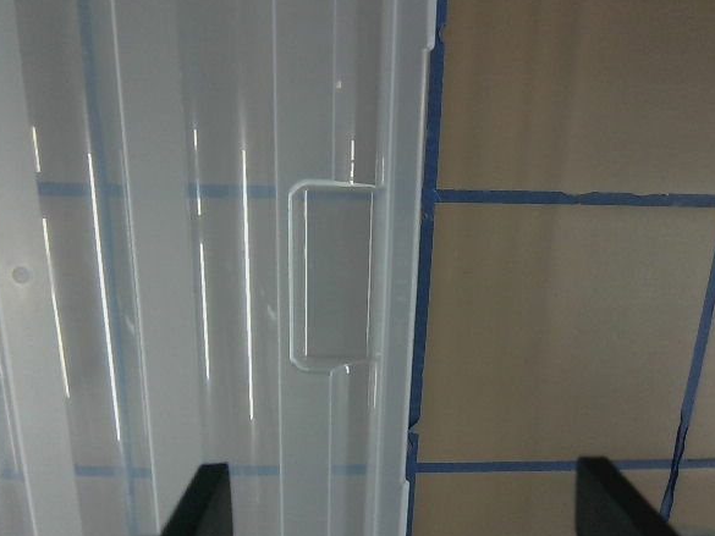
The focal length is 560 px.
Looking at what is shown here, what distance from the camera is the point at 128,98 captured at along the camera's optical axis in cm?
39.6

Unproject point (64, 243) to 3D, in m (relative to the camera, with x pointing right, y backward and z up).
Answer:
(-0.219, -0.423, 0.018)

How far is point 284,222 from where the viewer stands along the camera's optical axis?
1.403 feet

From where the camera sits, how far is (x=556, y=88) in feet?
1.340

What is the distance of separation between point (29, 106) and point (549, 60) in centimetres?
36.8

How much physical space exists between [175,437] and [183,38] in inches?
12.37

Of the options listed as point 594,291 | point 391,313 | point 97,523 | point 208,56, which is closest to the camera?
point 391,313

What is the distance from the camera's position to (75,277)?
431mm

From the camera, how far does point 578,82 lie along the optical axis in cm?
40.8

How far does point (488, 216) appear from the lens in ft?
1.422

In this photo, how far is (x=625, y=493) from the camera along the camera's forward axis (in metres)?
0.124

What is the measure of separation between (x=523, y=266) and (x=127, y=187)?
307 mm

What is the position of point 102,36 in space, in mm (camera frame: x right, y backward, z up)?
(-173, -383, 158)

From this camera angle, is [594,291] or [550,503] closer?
[594,291]

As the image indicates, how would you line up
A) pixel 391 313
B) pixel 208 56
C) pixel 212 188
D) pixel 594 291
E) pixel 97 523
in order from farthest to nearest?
pixel 97 523 → pixel 594 291 → pixel 212 188 → pixel 208 56 → pixel 391 313

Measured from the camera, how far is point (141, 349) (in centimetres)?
45.0

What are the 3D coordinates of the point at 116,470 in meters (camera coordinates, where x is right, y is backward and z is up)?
(-0.204, -0.481, -0.172)

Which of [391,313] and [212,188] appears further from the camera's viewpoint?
[212,188]

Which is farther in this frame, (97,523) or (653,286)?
(97,523)

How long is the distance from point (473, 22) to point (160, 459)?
42.5cm

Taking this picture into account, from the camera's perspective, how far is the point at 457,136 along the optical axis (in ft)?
1.361

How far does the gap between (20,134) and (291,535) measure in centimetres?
39.5

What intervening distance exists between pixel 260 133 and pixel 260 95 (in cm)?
2.6
